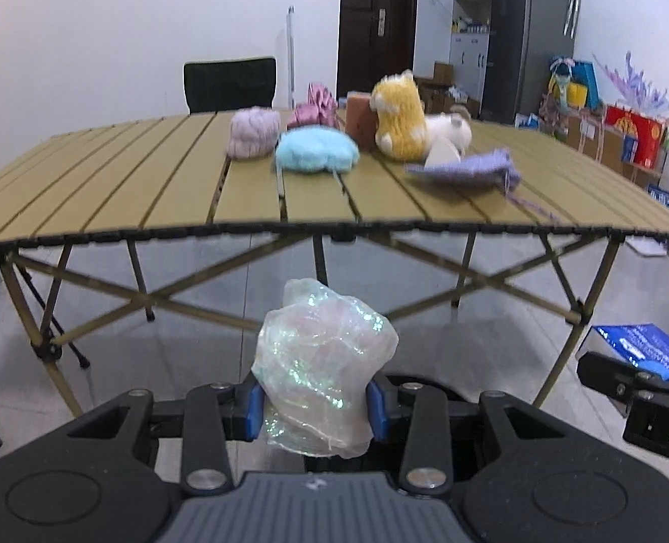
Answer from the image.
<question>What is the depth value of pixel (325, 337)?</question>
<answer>It's about 0.115 metres away.</answer>
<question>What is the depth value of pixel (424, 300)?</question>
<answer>It's about 0.445 metres away.</answer>
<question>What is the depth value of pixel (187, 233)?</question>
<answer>It's about 0.278 metres away.</answer>
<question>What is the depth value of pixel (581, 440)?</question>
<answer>It's about 0.063 metres away.</answer>
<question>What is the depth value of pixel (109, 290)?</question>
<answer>It's about 0.350 metres away.</answer>
